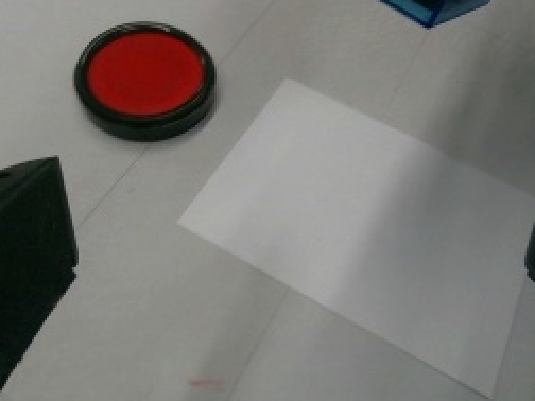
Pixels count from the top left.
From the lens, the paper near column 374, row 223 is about 21.4 cm away.
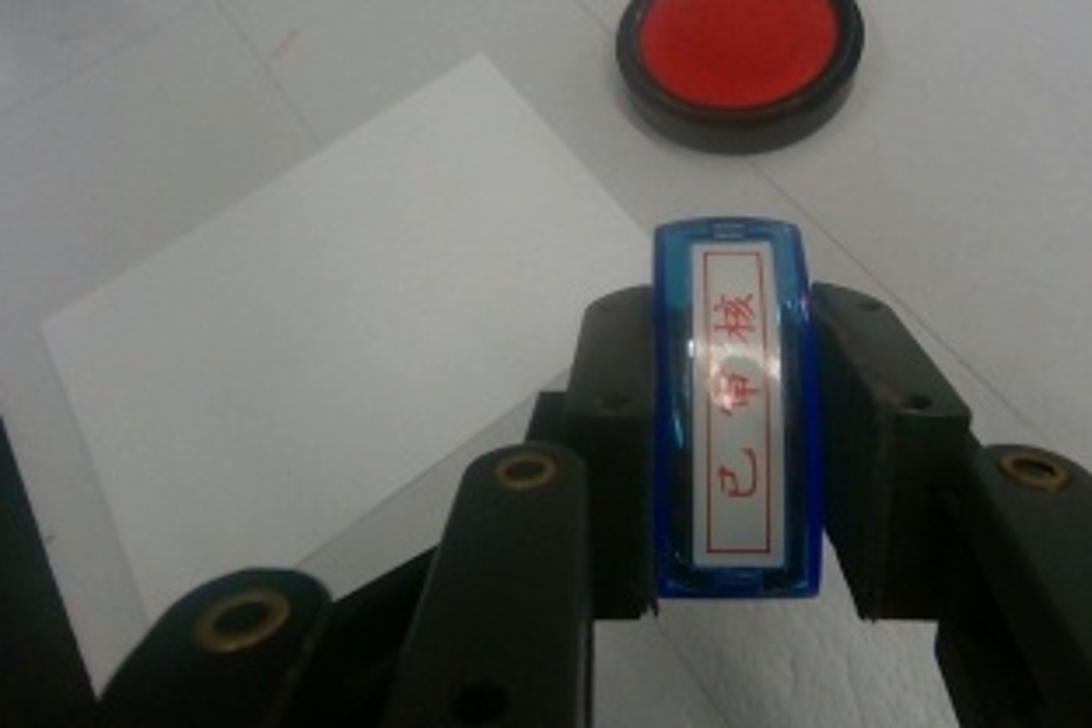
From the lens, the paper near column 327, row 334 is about 20.1 cm away.
